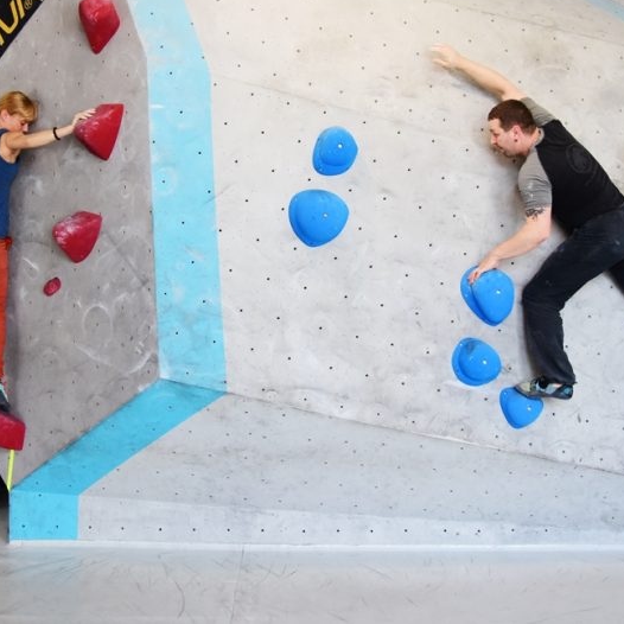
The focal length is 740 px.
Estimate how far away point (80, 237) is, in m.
3.127
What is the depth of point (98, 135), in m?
3.068
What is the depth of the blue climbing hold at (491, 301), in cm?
318.6
